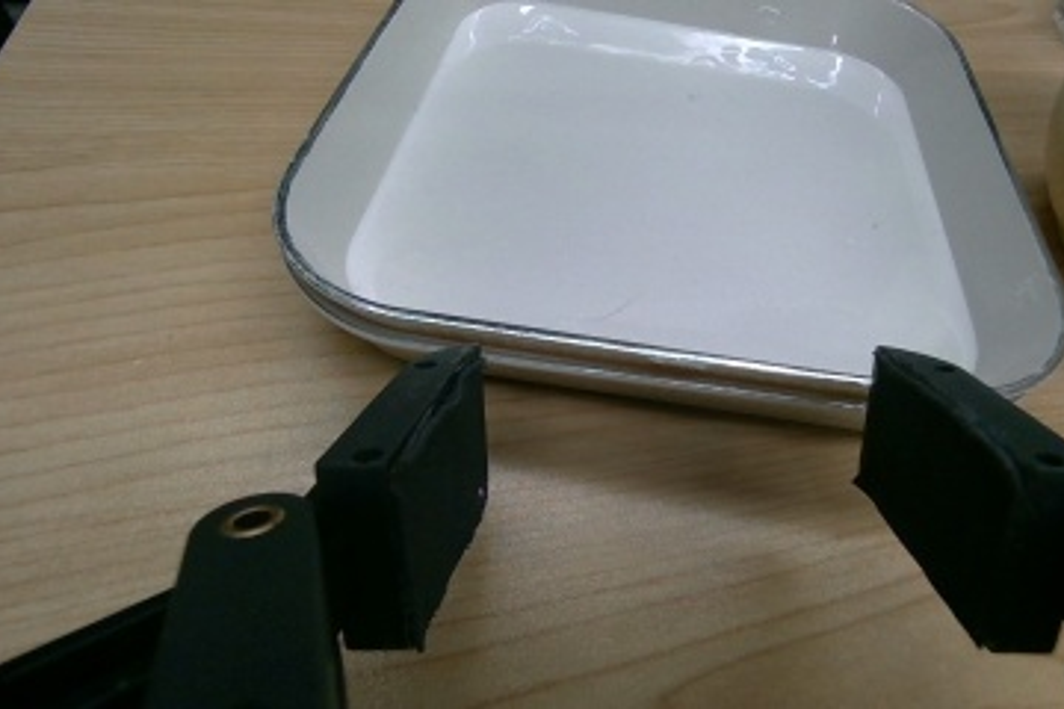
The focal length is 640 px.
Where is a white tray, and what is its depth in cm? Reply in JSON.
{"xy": [669, 196], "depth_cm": 15.7}
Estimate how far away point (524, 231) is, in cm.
14.5
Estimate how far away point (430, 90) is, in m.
0.17
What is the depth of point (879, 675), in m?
0.10
